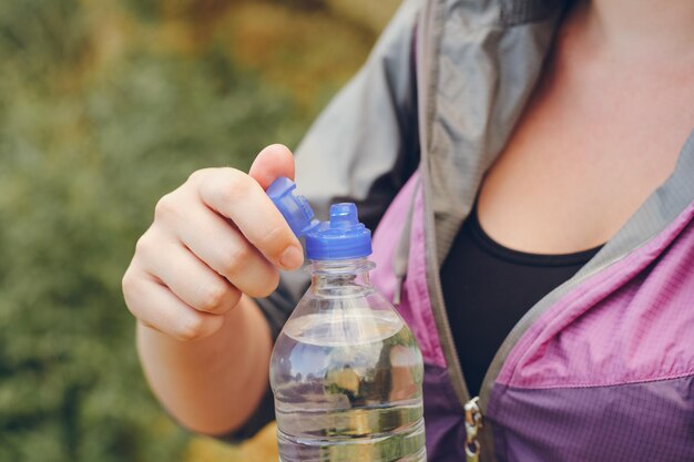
Prompt: For my depth test, please say which of the blue bottle cap @ (x=339, y=236) and the point at (x=560, y=105) is the farther object.
Response: the point at (x=560, y=105)

Prompt: how far away is the bottle neck @ (x=339, y=276) from the camera in this shot
Response: 72.7 centimetres

Prompt: Are the camera and the black tank top more than 190 centimetres apart?
Response: nope

Prompt: In this picture, how far from the camera is the point at (x=399, y=50)?
Response: 91.2 centimetres

Prompt: Estimate the distance between the camera and the point at (x=383, y=386).
Response: 74.0 centimetres

Prompt: How far from the bottle neck @ (x=339, y=276) is the blue bottle cap @ (x=339, y=236)?
Response: 6.2 centimetres

